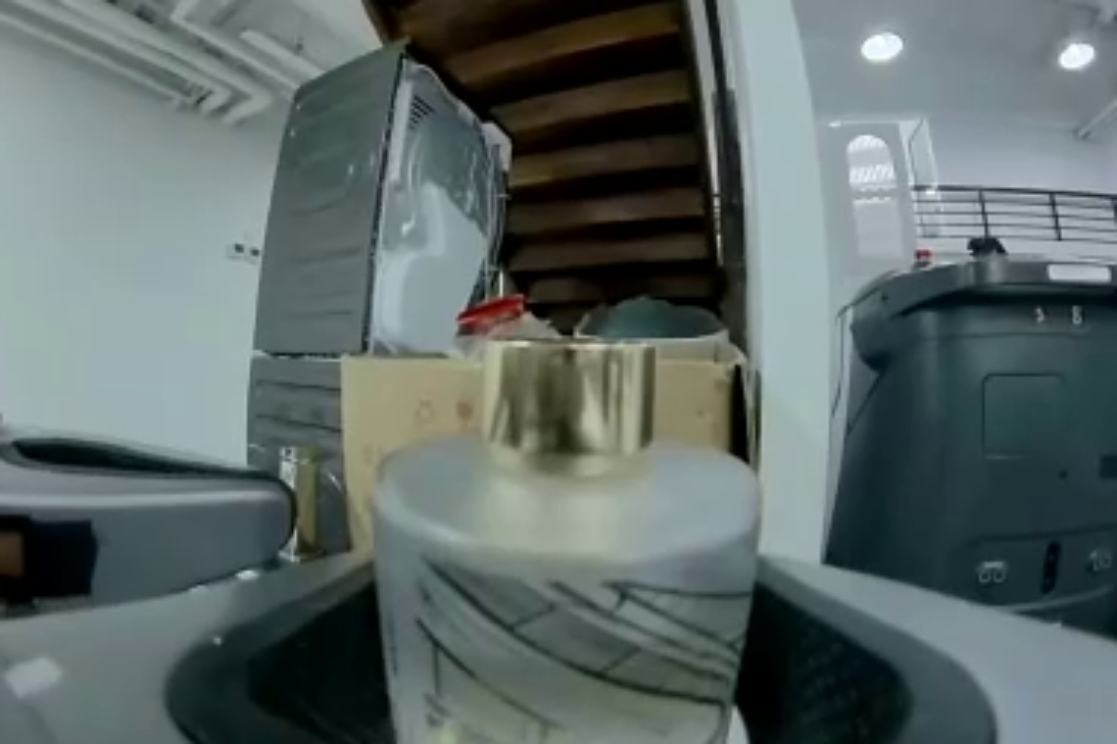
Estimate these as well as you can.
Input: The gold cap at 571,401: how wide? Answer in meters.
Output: 0.018 m
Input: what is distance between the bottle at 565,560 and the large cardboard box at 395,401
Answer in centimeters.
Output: 53.9 cm
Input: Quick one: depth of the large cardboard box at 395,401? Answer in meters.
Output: 0.536 m
